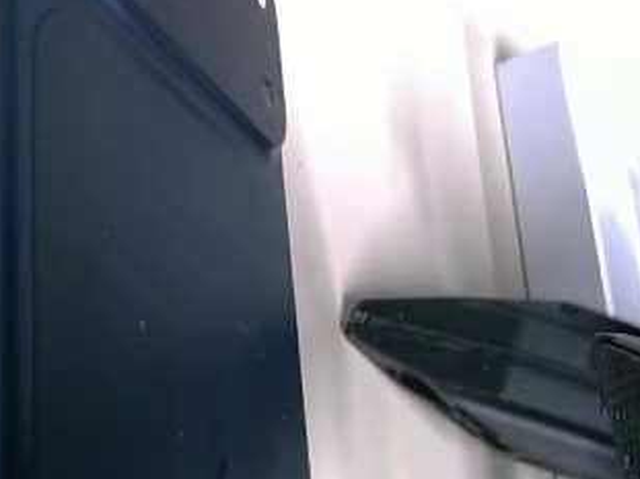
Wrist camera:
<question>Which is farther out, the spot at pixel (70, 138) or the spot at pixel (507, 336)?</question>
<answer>Comparing the spot at pixel (507, 336) and the spot at pixel (70, 138), the more distant object is the spot at pixel (507, 336).</answer>
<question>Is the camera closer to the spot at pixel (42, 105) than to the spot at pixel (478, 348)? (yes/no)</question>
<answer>yes</answer>
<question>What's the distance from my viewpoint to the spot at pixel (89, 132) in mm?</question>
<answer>In this image, the depth of the spot at pixel (89, 132) is roughly 87 mm.</answer>
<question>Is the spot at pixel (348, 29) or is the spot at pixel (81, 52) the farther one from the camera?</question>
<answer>Of the spot at pixel (348, 29) and the spot at pixel (81, 52), the one with the larger depth is the spot at pixel (348, 29).</answer>
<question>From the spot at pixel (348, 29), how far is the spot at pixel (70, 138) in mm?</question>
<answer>Taking depth into account, the spot at pixel (348, 29) and the spot at pixel (70, 138) are 117 mm apart.</answer>
